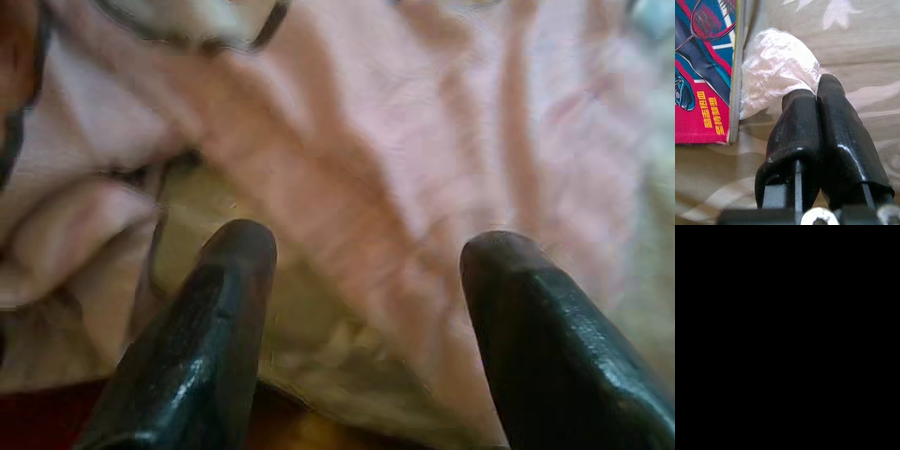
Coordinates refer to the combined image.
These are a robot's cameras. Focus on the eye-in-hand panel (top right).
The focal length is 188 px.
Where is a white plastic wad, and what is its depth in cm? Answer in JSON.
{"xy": [776, 65], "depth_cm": 10.0}
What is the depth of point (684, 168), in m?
0.134
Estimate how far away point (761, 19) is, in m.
0.127
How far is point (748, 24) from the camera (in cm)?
12.9
